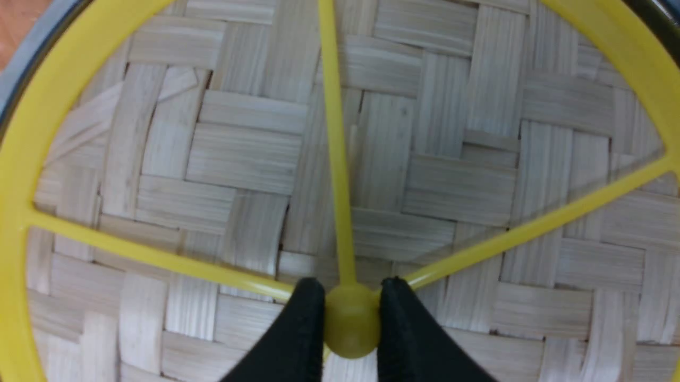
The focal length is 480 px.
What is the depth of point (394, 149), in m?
0.124
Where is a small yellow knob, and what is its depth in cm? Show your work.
Location: (353, 309)
Opposite edges: (352, 284), (352, 358)
Apparent size = 358 − 284 = 74 px
Physical size ≈ 1.6 cm
Distance from the camera = focal length × physical size / apparent size = 480 × 1.6 / 74 = 10.4 cm
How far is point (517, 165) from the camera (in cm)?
12.2
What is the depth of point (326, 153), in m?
0.127
